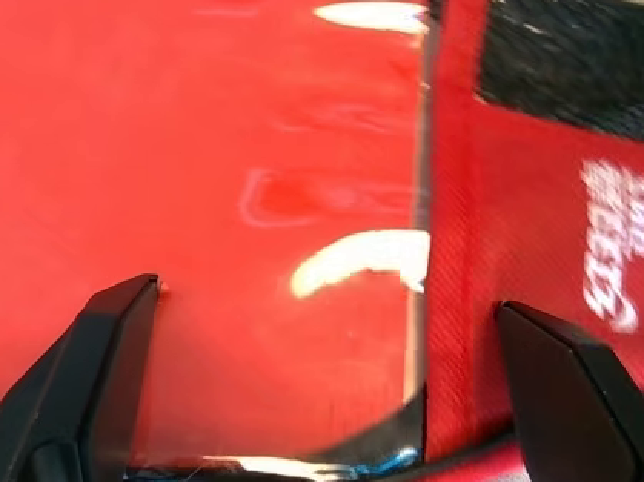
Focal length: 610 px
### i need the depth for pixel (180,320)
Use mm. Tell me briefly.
It's 121 millimetres away.

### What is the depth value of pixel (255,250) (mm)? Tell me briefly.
Roughly 128 millimetres from the viewpoint.

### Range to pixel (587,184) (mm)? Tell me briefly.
It's about 139 millimetres away.

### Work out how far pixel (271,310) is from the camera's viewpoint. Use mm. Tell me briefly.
Around 124 millimetres.

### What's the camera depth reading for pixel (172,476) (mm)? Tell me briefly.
109 millimetres, roughly.

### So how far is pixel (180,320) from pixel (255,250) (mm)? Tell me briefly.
I'd say 21 millimetres.

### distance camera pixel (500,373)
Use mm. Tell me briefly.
Pixel (500,373) sits about 124 millimetres away.

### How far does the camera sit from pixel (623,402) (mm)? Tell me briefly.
I'd say 89 millimetres.

